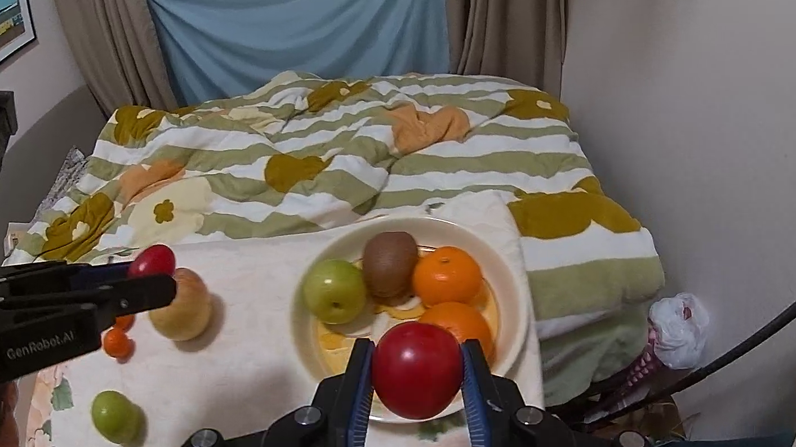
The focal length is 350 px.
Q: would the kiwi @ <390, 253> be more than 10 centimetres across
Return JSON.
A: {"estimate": false}
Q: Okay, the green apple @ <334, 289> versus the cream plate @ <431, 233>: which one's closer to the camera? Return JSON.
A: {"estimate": "green apple"}
